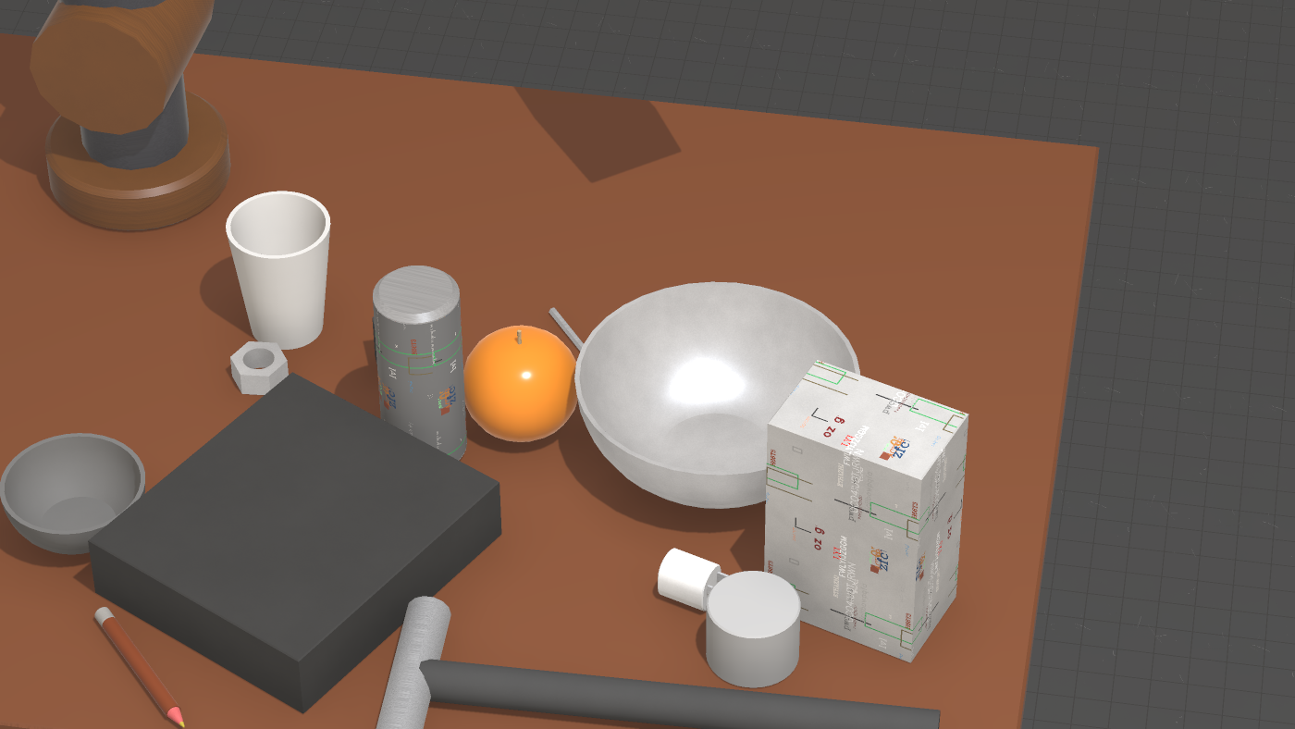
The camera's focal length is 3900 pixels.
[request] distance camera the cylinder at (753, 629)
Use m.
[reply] 2.28
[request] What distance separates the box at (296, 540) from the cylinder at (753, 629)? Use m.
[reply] 0.28
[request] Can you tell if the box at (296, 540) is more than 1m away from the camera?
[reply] Yes
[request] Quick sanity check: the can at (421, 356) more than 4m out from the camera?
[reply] No
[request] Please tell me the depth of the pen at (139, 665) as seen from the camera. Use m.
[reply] 2.31
